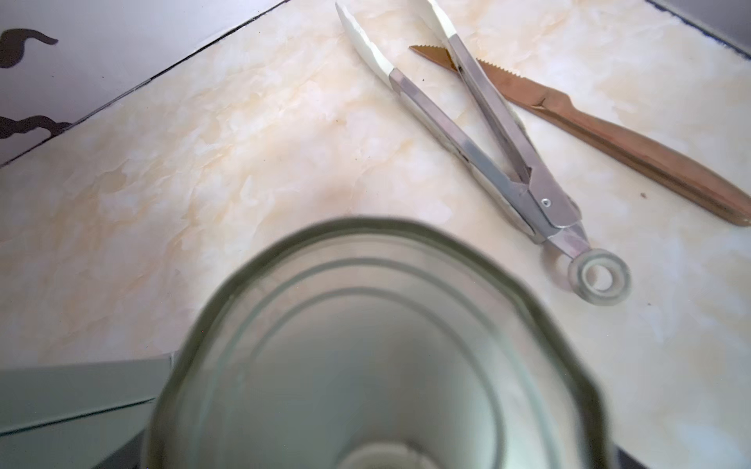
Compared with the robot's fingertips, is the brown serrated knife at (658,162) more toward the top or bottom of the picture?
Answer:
top
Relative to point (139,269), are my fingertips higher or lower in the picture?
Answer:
lower
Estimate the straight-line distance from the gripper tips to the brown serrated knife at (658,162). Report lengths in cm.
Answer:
~18.4 cm
